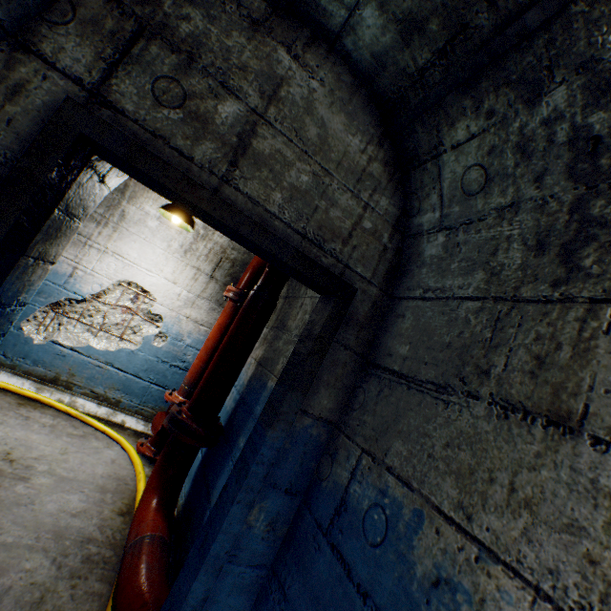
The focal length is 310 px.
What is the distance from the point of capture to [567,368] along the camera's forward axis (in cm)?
76

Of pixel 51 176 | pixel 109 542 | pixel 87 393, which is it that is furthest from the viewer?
pixel 87 393

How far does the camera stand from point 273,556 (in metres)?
1.32

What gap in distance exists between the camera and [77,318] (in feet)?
12.5

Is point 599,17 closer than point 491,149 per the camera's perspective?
Yes

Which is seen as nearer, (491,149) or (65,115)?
(65,115)

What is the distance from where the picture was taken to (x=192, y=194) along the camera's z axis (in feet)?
3.71

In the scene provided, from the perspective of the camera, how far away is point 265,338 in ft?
9.75

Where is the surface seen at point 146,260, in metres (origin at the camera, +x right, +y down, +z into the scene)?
(-2.13, -0.61, 4.09)

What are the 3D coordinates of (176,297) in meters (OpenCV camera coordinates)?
(-1.79, -0.11, 4.24)

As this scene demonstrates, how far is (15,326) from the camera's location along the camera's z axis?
358 cm

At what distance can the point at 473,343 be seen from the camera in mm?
1021

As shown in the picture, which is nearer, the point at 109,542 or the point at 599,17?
the point at 599,17

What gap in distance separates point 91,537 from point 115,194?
3.59 metres

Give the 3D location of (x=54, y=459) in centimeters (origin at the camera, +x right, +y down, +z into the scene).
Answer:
(-227, 140, 277)

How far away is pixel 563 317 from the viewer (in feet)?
2.69

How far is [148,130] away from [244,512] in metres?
1.50

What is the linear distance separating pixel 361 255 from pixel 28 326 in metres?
4.20

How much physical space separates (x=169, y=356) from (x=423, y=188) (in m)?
3.91

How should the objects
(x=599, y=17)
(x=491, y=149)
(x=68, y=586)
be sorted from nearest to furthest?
1. (x=599, y=17)
2. (x=491, y=149)
3. (x=68, y=586)

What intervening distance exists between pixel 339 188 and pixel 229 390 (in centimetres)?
197

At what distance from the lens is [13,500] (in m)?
2.17

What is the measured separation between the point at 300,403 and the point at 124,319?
3.58 meters
